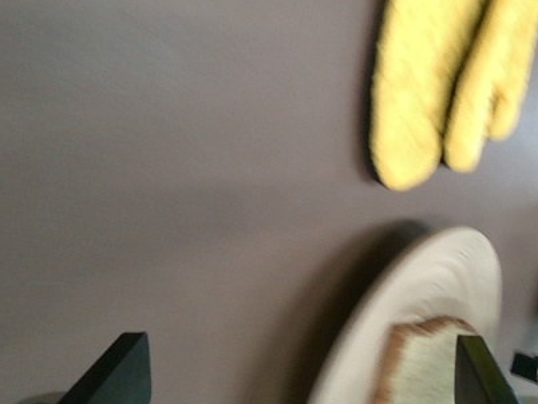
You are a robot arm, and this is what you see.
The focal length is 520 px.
Q: Compute the up-down displacement of the bread @ (412, 403) from the gripper's pointing axis in the end effector's frame.
1. up: 18cm
2. down: 18cm
A: 2
Q: Is it a move to the right to line the TCP up with the bread @ (412, 403)?
1. Yes
2. No
A: 1
Q: What's the fingertip-to-target distance if the target is the plate @ (447, 273)?
1. 59cm
2. 33cm
A: 2
Q: Tell me the along-axis distance from the gripper's tips to the bread @ (412, 403).
1. 13cm
2. 29cm
3. 137cm
4. 63cm
A: 2
